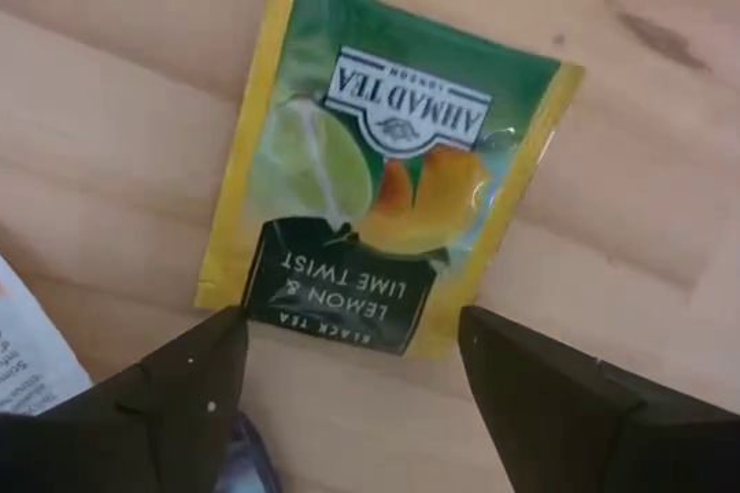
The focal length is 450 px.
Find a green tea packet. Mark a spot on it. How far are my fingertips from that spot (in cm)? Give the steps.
Where the fingertips would meet: pixel (358, 324), depth ≈ 10.9 cm
Green tea packet: pixel (399, 111), depth ≈ 9.7 cm
Ahead = object depth − fingertip depth = 9.7 − 10.9 = -1.2 cm
Right of the fingertips ≈ 0.8 cm
Down from the fingertips ≈ -4.9 cm
Distance = √(ahead² + right² + down²) = √((-1.2)² + 0.8² + (-4.9)²) = 5.1 cm
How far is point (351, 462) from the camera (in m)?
0.118
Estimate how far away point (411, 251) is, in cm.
10.6
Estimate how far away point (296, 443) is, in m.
0.116
